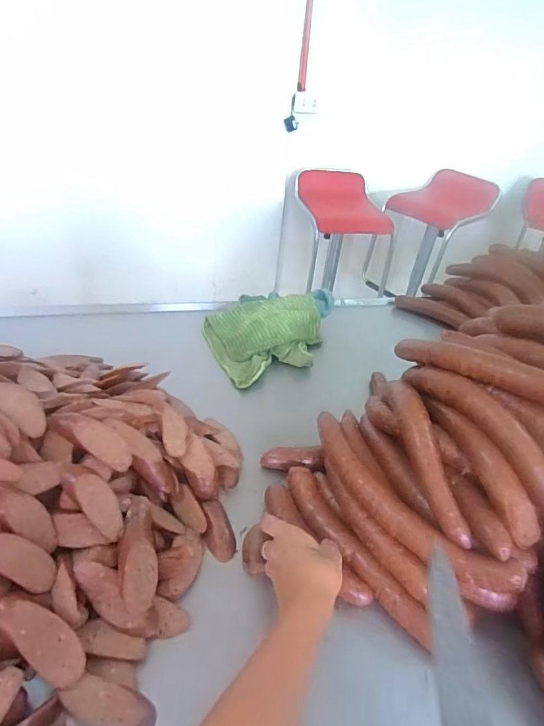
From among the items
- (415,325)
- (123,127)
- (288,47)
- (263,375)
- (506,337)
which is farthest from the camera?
(123,127)

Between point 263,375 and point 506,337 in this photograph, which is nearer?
point 506,337

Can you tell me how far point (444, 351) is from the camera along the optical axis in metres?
0.550

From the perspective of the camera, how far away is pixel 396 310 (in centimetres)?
113.2

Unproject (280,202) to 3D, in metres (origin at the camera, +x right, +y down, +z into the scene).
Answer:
(0.044, -0.800, 2.229)

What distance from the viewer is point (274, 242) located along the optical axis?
2.312 m

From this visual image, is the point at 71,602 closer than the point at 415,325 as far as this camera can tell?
Yes

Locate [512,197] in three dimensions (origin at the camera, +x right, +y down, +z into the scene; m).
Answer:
(1.329, -0.916, 2.486)

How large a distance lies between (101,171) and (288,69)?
41.90 inches

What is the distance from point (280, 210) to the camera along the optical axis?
2247 mm

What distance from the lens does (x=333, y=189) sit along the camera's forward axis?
2.133 m

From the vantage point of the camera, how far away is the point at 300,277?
230.1cm

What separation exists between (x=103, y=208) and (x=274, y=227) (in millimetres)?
899

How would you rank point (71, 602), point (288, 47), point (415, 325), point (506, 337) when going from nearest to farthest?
point (71, 602) < point (506, 337) < point (415, 325) < point (288, 47)

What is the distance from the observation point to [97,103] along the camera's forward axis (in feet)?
7.168

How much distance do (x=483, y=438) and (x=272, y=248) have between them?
1.967m

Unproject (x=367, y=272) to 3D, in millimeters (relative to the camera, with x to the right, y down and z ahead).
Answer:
(496, -471, 2340)

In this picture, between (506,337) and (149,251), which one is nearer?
(506,337)

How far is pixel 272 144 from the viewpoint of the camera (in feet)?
7.069

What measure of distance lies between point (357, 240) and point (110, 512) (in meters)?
2.132

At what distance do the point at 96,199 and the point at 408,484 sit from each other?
2.302 metres

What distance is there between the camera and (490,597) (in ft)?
1.559

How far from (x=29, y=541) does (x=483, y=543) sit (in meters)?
0.457
